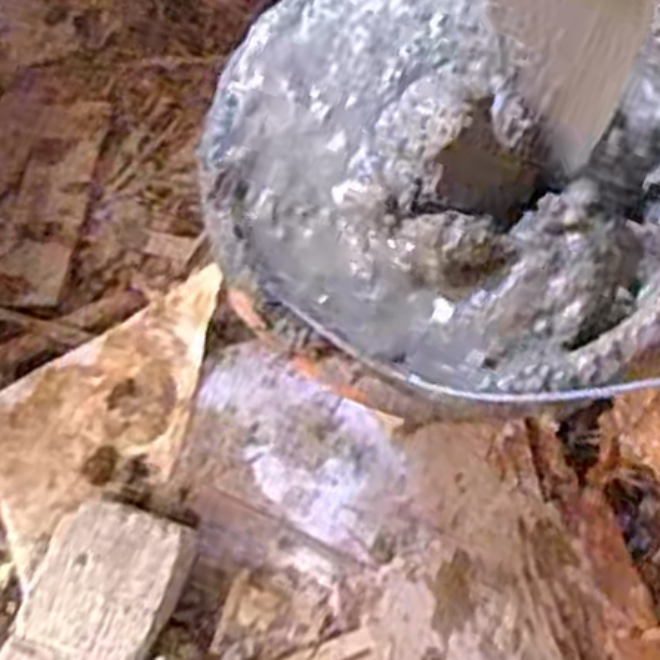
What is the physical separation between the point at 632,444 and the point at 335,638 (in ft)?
0.63

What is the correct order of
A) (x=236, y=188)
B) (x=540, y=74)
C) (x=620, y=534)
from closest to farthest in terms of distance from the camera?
(x=540, y=74)
(x=236, y=188)
(x=620, y=534)

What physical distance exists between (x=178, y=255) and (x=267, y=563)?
19.8 centimetres

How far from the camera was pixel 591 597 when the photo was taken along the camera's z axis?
585 mm

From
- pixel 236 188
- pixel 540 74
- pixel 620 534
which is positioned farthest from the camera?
pixel 620 534

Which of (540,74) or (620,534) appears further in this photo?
(620,534)

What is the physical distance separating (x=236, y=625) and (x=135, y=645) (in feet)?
0.17

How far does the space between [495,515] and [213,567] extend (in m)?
0.16

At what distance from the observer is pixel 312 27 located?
0.55 meters

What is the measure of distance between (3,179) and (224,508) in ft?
0.89

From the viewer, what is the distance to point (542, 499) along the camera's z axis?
604 mm

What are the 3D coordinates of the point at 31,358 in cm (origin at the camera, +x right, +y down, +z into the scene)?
(-17.9, 1.5, 71.3)

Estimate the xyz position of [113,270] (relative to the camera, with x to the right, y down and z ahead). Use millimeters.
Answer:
(-134, -40, 718)

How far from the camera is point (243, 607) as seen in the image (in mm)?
637

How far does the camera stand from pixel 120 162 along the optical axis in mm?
741

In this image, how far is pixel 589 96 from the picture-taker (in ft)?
1.49

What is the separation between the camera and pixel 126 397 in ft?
2.24

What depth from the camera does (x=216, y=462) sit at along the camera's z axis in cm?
66.4

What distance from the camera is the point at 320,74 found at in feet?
1.78

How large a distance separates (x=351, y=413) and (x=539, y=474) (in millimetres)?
116

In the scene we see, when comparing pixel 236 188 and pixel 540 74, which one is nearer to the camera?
pixel 540 74

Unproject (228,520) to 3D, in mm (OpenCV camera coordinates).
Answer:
(-55, 106, 658)
